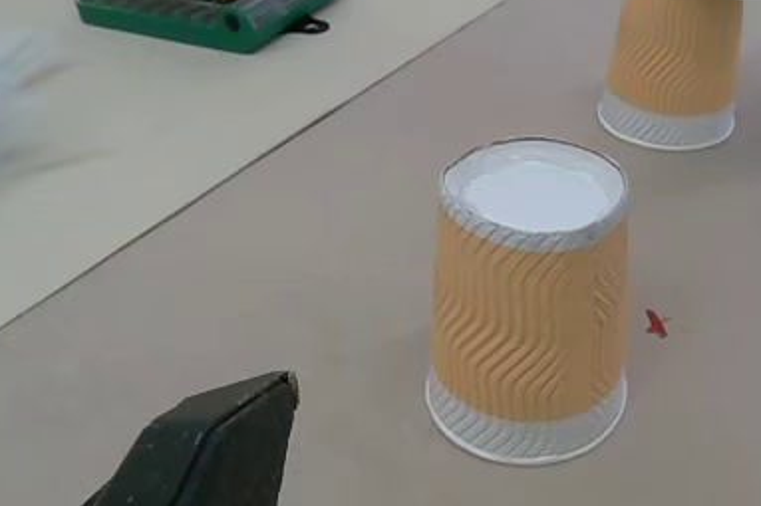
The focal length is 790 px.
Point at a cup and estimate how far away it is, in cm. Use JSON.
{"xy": [529, 334], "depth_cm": 21.8}
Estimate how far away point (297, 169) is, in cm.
37.5
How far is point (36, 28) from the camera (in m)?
0.495
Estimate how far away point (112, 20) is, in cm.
48.8
